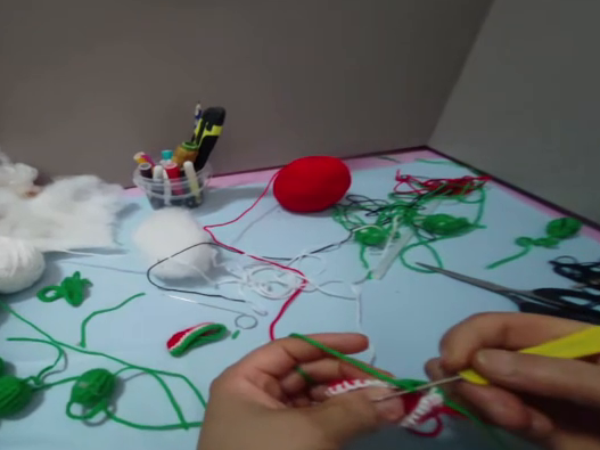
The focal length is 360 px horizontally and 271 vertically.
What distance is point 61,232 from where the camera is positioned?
0.354 meters

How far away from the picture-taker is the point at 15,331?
0.813 ft

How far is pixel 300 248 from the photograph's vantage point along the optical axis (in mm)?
405

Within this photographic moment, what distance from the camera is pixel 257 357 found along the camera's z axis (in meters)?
0.188

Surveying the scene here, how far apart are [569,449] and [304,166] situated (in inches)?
14.08

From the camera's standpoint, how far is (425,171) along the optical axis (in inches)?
22.89

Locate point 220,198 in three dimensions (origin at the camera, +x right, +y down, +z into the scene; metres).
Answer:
(-0.106, -0.048, 0.502)

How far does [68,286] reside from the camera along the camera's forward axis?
0.978 feet

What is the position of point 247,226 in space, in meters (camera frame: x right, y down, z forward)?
(-0.061, 0.003, 0.445)

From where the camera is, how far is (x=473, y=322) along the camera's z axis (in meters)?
0.207

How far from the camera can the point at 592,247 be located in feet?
1.477

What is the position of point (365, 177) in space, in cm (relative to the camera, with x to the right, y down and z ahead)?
(7.6, -8.1, 56.9)

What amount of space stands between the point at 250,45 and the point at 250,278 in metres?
0.698

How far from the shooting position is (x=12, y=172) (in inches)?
14.59

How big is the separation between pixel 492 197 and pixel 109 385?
0.494 meters
